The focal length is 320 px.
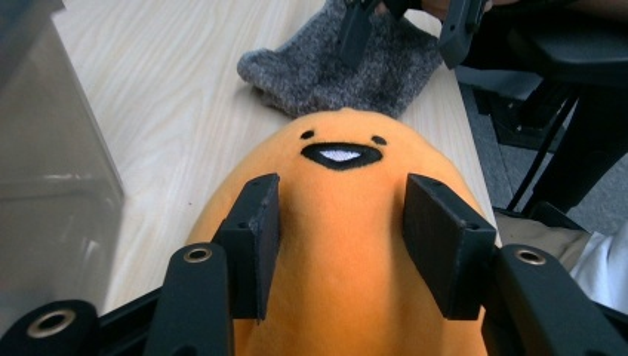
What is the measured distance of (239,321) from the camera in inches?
3.08

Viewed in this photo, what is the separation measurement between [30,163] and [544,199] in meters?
0.563

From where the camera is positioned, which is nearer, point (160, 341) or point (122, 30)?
point (160, 341)

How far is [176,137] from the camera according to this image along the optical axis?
24.0 centimetres

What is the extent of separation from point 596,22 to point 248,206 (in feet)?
1.238

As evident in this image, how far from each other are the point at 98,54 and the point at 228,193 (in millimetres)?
278

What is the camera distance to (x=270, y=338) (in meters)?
0.074

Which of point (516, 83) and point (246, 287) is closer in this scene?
point (246, 287)

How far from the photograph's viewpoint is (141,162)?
0.223m

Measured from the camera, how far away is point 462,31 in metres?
0.168

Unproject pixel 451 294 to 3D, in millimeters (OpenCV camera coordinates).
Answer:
(29, 25, 69)

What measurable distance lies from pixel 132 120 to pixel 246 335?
0.225 meters

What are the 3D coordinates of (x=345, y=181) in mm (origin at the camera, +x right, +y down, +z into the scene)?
(9, 1, 88)

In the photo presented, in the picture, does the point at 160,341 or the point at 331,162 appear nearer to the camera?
the point at 160,341

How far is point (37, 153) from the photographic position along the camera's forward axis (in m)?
0.116

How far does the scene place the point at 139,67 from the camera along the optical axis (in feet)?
0.936

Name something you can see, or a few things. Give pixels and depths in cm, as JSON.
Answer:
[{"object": "plush", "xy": [341, 229], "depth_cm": 8.0}]

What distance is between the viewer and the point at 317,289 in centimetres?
7.4
